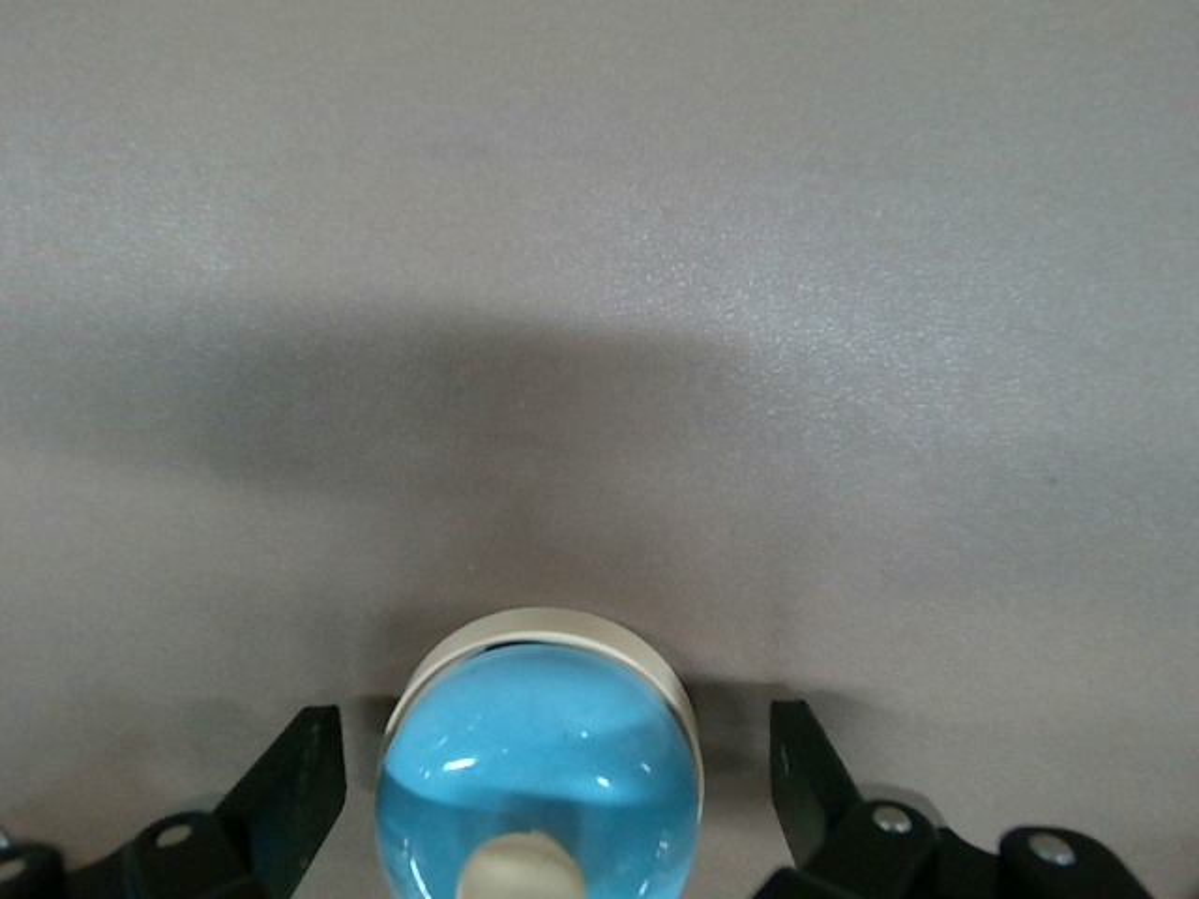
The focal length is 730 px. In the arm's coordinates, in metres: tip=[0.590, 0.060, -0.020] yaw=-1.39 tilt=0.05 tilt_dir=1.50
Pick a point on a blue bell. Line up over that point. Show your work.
Blue bell: pixel (540, 778)
Spot straight below the gripper: (555, 716)
Error right in the picture ≈ 0.002 m
Error up in the picture ≈ 0.011 m (measured parallel to the ground, though from here the point appears below the landing spot)
Picture right, in the arm's axes = (cos(yaw), sin(yaw)) = (cos(-1.39), sin(-1.39)) = (0.180, -0.984)
Picture up, in the arm's axes = (-sin(yaw), cos(yaw)) = (0.984, 0.180)
Move = error right × picture right + error up × picture up = 0.002 × (0.180, -0.984) + 0.011 × (0.984, 0.180) = (0.011, 0.000) m
Goal = tip + move = (0.590, 0.060) + (0.011, 0.000) = (0.601, 0.060) m
Distance to move = √(0.011² + 0.000²) = 0.011 m
Lined up to begin with (within 0.02 m)? 0.011 < 0.02, so yes
